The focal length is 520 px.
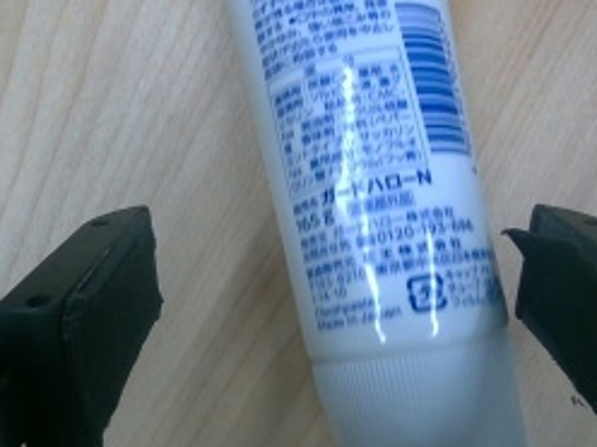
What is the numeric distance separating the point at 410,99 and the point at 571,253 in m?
0.038

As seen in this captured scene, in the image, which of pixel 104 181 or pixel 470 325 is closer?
pixel 470 325

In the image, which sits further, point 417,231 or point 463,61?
point 463,61

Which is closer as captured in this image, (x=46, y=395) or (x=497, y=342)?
(x=46, y=395)

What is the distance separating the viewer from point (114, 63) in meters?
0.133

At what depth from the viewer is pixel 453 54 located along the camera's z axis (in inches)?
4.23

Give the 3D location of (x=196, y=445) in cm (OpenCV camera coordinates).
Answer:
(-2.5, 5.4, 12.3)

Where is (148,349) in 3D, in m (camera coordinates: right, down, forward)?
(-0.036, 0.031, 0.126)

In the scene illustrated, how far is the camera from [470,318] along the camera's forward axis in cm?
8.8

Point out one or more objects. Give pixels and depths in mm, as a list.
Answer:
- tube [381, 231]: 90 mm

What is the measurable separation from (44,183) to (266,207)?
0.183 ft

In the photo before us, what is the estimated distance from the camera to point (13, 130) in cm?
13.3

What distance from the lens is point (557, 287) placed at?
88 millimetres

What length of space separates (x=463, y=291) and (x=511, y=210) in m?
0.047

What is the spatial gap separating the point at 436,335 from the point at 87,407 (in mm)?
54

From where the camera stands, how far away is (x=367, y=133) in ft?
0.309

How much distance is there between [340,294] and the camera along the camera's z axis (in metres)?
0.089

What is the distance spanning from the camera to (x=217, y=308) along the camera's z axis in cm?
12.6
